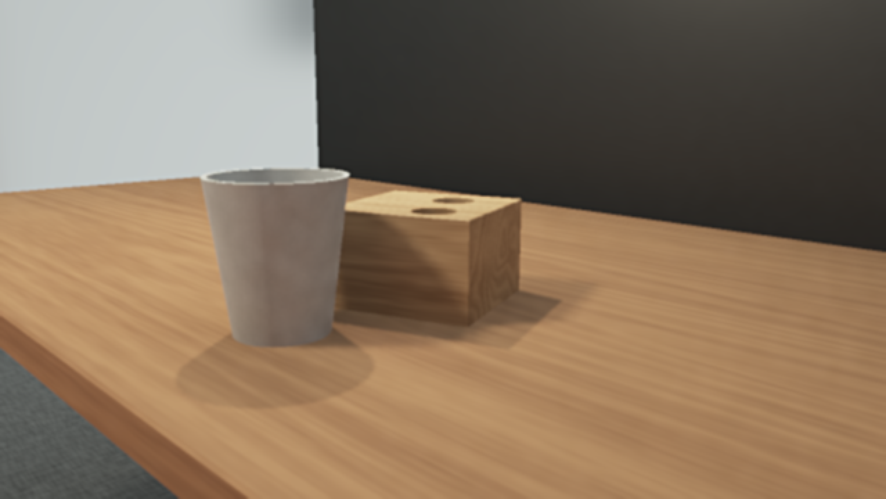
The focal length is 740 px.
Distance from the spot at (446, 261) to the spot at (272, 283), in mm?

112

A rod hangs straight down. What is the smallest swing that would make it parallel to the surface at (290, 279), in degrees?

8

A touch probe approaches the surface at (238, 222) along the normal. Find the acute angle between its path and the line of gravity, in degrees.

82

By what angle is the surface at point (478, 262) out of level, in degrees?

90

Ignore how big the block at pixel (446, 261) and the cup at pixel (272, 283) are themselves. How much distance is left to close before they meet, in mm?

17

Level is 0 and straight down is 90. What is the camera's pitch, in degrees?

12

